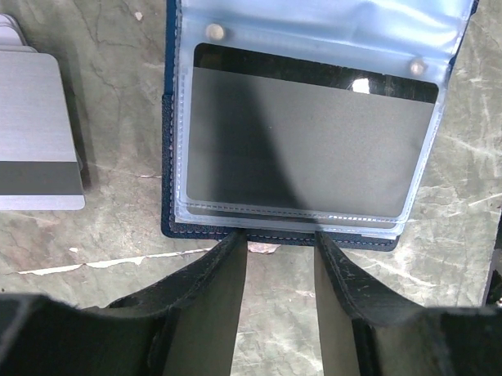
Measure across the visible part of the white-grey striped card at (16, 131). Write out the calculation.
True size ~ 5.4 cm
Edges: (16, 51), (16, 208)
Size in the image = 208 - 51 = 157 px
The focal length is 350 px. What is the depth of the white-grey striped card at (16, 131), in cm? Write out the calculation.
Distance from the camera = focal length * true size / size in the image = 350 * 5.4 / 157 = 12.0 cm
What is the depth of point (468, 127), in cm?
14.8
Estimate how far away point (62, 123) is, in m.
0.117
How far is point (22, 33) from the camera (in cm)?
11.2
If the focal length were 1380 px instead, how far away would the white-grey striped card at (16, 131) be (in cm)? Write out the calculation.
Distance from the camera = focal length * true size / size in the image = 1380 * 5.4 / 157 = 47.5 cm
